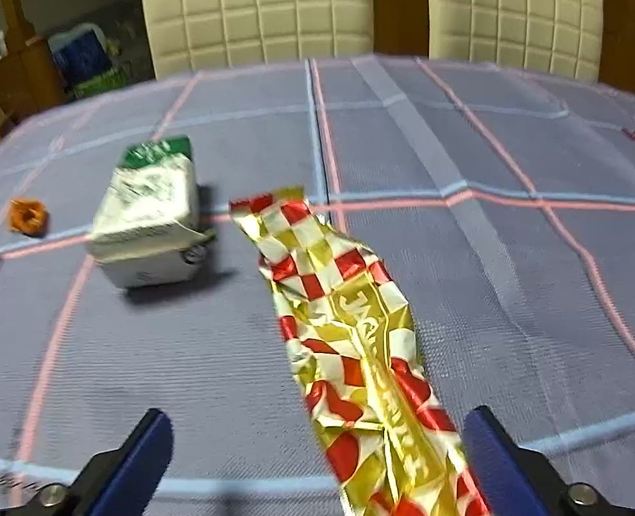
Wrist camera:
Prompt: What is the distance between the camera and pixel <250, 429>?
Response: About 14.5 cm

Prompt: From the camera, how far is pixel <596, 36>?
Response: About 57.5 cm

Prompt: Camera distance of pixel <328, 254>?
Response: About 18.7 cm

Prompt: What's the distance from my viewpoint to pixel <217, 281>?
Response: About 20.6 cm

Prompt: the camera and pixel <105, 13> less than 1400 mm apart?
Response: No

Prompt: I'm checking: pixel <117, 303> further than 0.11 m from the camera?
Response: Yes

